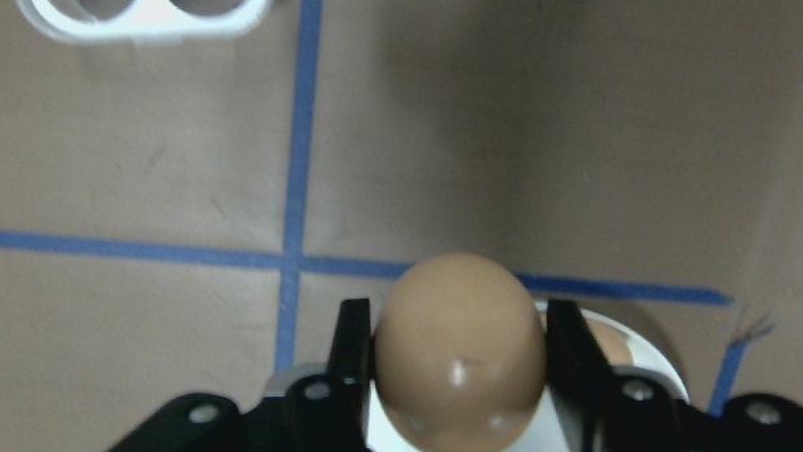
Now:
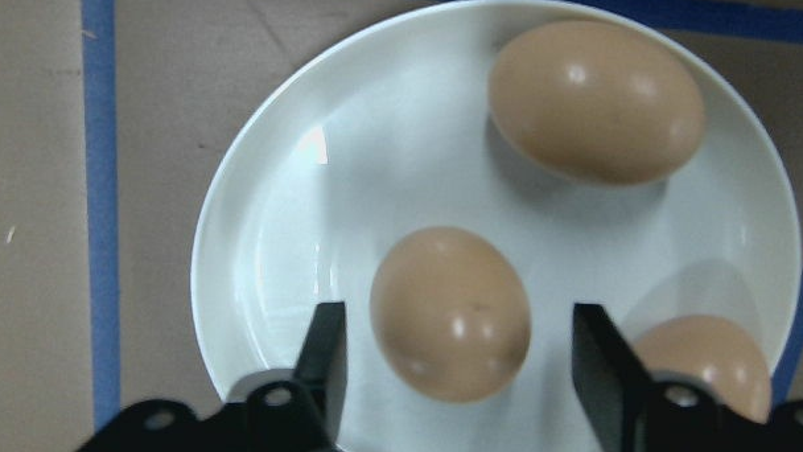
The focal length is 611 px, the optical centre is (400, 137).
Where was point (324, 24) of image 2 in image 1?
hidden
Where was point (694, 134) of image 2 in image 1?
hidden
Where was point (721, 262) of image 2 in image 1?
hidden
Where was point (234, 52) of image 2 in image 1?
hidden
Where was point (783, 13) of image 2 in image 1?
[687, 291]
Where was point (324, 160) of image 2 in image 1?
hidden
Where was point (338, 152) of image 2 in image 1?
hidden
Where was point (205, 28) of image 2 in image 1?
hidden
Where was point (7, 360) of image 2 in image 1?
out of view
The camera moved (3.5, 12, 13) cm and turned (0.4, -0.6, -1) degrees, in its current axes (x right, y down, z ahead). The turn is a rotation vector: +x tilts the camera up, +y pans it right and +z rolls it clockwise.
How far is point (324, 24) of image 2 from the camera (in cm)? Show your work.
Same point in image 1: hidden, so can't triangulate
Depth by eye ~ 18.2 cm
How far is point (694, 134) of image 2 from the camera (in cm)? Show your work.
Same point in image 1: hidden, so can't triangulate
Depth by eye ~ 15.6 cm
